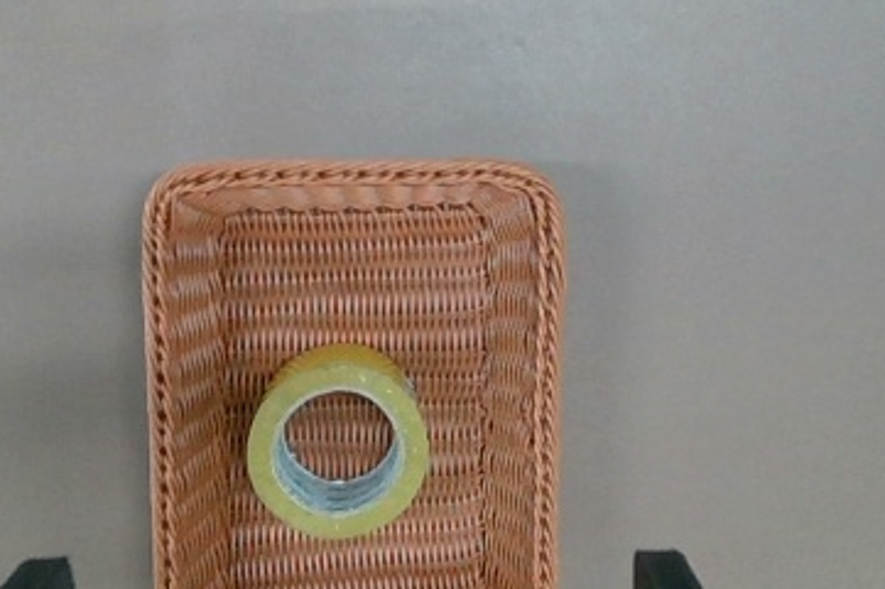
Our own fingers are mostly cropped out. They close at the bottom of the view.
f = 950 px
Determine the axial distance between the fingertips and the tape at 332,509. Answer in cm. Approximately 41.1cm.
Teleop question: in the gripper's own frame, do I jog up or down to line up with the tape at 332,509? Down.
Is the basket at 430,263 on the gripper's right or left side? Right.
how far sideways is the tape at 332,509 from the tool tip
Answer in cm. 3.9cm to the left.
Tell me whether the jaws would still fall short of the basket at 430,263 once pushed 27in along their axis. No.
